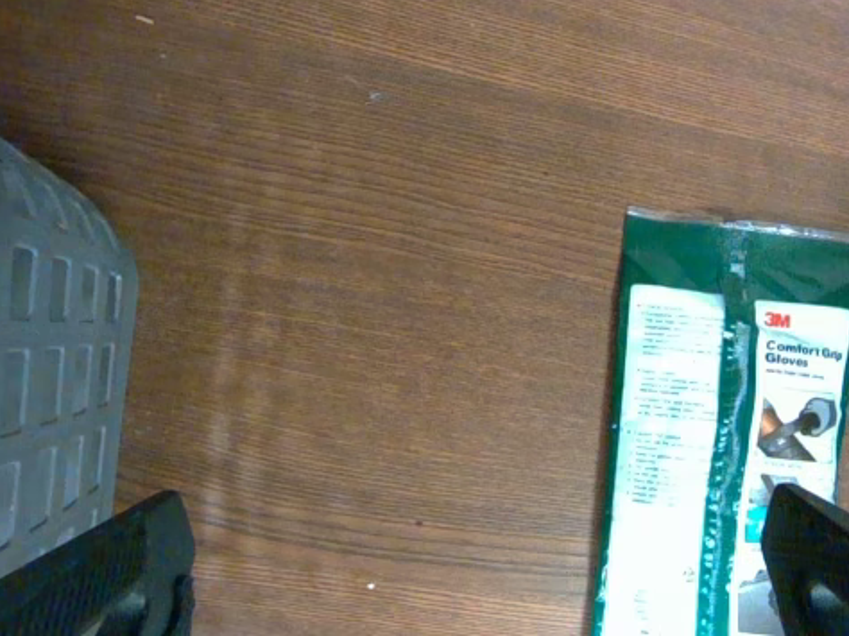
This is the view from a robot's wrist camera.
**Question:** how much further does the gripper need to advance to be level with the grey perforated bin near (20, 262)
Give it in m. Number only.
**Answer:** 0.115

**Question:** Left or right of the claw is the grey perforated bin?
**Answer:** left

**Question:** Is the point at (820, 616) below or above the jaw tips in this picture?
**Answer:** below

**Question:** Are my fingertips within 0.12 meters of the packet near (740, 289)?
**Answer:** no

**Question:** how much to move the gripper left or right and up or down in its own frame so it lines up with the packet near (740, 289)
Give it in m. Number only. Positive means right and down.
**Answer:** 0.147, 0.059

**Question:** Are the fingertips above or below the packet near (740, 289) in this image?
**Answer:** below

